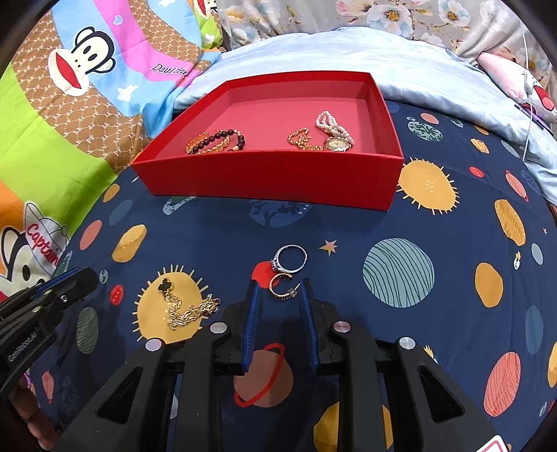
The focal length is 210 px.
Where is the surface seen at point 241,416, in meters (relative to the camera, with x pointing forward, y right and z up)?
(0.089, -0.022, -0.104)

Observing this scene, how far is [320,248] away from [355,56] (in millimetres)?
527

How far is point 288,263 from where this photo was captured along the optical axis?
14.0 cm

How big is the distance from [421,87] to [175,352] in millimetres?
425

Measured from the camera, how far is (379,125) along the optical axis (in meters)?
0.180

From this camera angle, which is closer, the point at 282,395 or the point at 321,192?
the point at 282,395

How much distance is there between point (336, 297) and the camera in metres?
0.122

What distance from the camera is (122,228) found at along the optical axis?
0.642ft

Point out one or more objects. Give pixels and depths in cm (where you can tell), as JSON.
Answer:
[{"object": "red box", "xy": [272, 181], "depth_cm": 15.3}, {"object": "dark clover pendant", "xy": [188, 311], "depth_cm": 13.3}, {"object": "gold hoop earring", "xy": [279, 296]}, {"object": "dark bead bracelet", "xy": [216, 139]}, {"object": "silver ring", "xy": [292, 259]}, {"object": "pearl bracelet", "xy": [331, 125]}]

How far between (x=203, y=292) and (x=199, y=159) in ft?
0.323

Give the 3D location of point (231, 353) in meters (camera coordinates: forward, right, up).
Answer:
(0.068, -0.017, -0.043)

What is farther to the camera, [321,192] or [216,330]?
[321,192]

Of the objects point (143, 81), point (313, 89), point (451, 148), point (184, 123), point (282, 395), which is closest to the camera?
point (282, 395)

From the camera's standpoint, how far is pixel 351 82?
254 mm

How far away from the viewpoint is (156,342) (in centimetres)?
6.3

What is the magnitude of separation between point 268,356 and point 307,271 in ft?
0.192

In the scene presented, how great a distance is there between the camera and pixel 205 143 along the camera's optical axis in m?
0.231

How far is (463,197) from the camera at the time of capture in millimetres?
143
